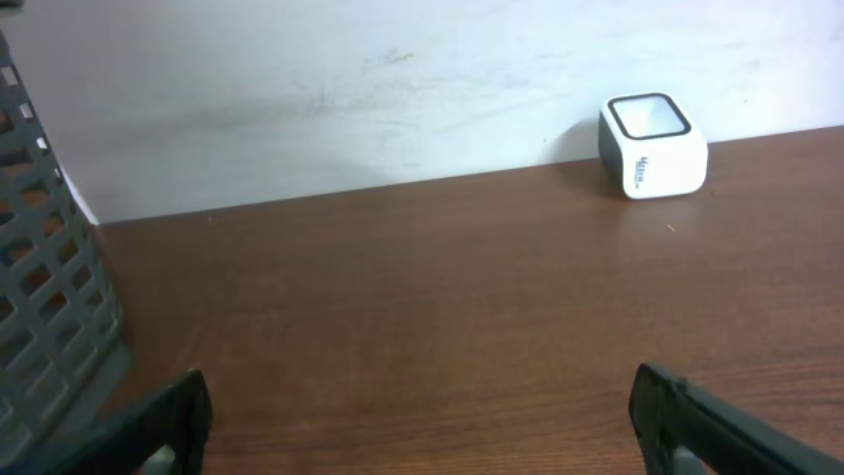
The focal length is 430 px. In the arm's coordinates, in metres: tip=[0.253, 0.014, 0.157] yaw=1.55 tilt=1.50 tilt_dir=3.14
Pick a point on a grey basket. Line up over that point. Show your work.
Grey basket: at (60, 308)
Spot straight below the gripper: below the image
Offset right in the image ≈ -0.267 m
Offset up in the image ≈ 0.164 m
Image right, in the arm's axes = (cos(yaw), sin(yaw)) = (cos(1.55), sin(1.55)) = (0.021, 1.000)
Image up, in the arm's axes = (-sin(yaw), cos(yaw)) = (-1.000, 0.021)
Move = offset right · image right + offset up · image up = -0.267 · (0.021, 1.000) + 0.164 · (-1.000, 0.021) = (-0.170, -0.264) m
Goal = tip + move = (0.253, 0.014) + (-0.170, -0.264) = (0.083, -0.250) m
Length of the move = √((-0.170)² + (-0.264)²) = 0.314 m
Lined up already (within 0.02 m)? 0.314 ≥ 0.02, so no
